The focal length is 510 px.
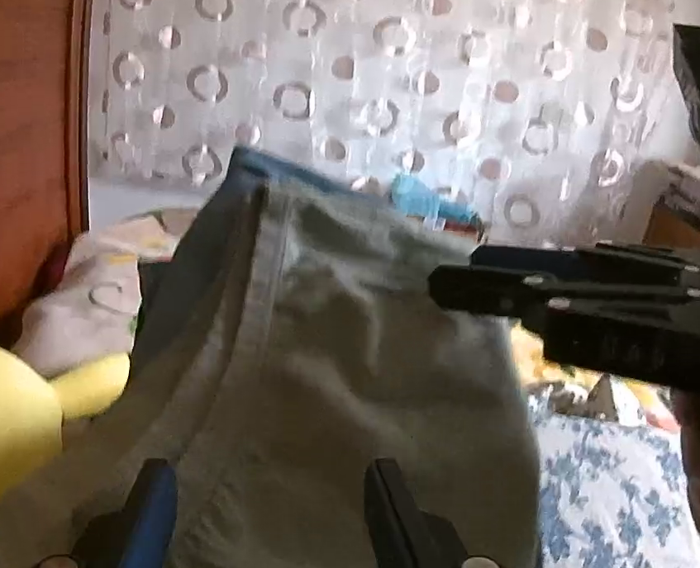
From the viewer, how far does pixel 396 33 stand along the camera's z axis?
1.639 meters

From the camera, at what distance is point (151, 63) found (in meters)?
1.641

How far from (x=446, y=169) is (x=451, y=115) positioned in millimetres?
202

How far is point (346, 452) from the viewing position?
148 mm

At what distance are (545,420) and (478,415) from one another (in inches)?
8.14

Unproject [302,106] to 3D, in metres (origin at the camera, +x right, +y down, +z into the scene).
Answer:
(-0.148, -0.628, 1.734)

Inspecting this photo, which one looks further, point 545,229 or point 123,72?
point 545,229

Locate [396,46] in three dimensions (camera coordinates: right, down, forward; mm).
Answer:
(184, -832, 1661)

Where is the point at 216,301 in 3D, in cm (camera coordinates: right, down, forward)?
(-5.0, 0.6, 18.6)

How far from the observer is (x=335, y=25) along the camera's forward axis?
5.309 ft

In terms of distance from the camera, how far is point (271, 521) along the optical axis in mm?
124

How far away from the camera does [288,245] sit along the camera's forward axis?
207mm

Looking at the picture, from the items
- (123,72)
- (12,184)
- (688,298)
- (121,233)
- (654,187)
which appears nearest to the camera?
(688,298)

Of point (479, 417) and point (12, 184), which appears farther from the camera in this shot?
point (12, 184)

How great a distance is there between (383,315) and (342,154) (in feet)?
5.534

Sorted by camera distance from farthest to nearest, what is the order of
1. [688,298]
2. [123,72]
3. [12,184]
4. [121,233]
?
[123,72] → [121,233] → [12,184] → [688,298]

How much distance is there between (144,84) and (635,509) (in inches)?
74.45

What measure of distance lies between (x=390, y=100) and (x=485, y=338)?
5.543 ft

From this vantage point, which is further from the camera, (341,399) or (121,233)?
(121,233)

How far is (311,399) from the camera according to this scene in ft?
0.532

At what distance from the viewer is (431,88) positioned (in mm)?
1731

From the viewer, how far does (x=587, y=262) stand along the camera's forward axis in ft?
0.721

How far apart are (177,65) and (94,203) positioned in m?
0.647
